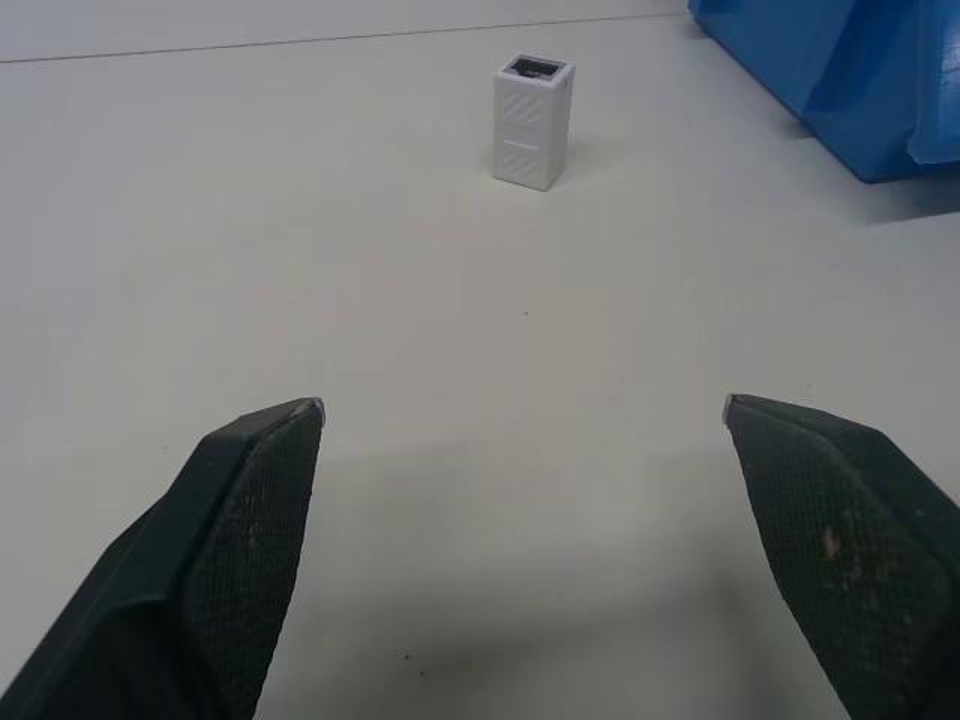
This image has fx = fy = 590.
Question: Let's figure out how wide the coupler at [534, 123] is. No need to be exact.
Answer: 1 inch

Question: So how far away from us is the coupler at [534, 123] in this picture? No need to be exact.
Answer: 7 inches

